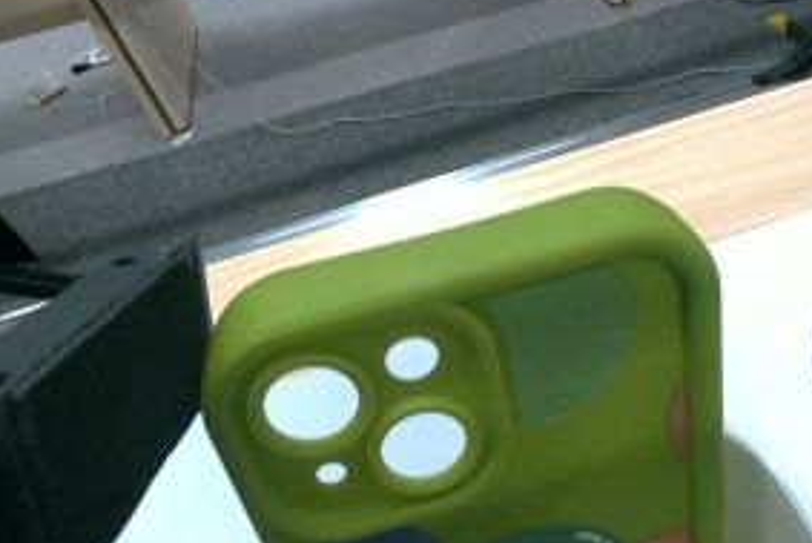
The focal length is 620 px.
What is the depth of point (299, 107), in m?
1.577
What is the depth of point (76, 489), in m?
0.060
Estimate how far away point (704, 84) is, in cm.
141.2
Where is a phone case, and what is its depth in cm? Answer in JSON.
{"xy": [489, 383], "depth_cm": 8.6}
